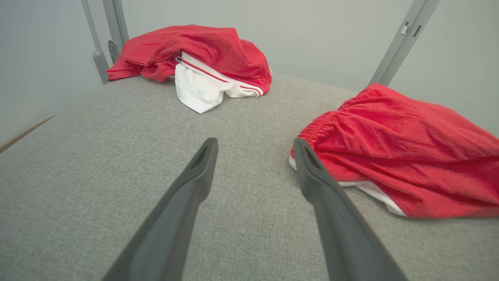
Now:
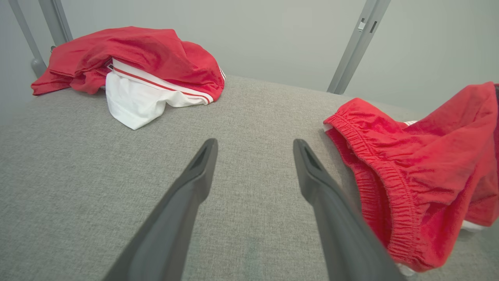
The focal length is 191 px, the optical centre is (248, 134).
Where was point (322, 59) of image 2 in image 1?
[361, 62]
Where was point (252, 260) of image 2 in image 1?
[308, 227]
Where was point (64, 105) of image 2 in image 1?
[138, 90]
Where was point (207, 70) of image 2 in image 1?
[259, 66]
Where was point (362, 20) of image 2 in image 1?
[406, 24]
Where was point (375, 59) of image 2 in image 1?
[417, 64]
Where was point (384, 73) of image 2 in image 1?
[425, 78]
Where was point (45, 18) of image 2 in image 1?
[104, 15]
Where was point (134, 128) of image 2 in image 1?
[200, 112]
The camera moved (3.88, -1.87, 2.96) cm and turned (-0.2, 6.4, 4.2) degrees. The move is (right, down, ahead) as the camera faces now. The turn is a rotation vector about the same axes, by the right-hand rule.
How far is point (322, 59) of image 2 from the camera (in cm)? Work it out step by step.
Same point in image 1: (361, 62)
Lens distortion: small
Corrected for the turn = (361, 62) rotated by (0.2, -6.4, -4.2) degrees = (329, 58)
Shift in x = 329 − 322 = 7 px, too small to triangulate
Depth ≈ 66.3 cm
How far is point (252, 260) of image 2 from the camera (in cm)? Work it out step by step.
Same point in image 1: (308, 227)
Lens distortion: small
Corrected for the turn = (308, 227) rotated by (0.2, -6.4, -4.2) degrees = (292, 220)
Shift in x = 292 − 252 = 40 px
Pixels from centre = 292 − 248 = 44 px
Depth = (focal length × move right − pixels from centre × move ahead) ÷ shift = (191 × 3.88 − 44 × 2.96) ÷ 40 = (741.08 − 130.24) ÷ 40 = 610.84 ÷ 40 = 15.3 cm
